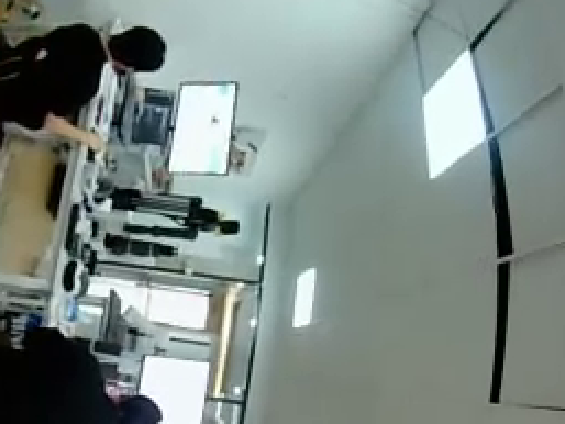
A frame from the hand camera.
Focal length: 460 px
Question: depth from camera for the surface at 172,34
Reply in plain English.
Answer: About 10.8 feet.

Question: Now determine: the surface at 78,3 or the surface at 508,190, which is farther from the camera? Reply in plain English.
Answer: It would be the surface at 78,3.

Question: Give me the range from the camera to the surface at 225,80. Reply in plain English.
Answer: 12.7 feet or so.

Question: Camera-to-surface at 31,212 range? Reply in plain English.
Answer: Estimated at 11.0 feet.

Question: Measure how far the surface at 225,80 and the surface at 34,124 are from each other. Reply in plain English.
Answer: approx 7.4 feet

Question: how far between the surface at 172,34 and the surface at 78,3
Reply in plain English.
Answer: They're about 2.4 feet apart.

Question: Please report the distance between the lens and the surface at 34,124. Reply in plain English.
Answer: Approximately 6.0 feet.

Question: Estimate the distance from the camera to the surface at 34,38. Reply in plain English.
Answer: Roughly 5.8 feet from the viewpoint.

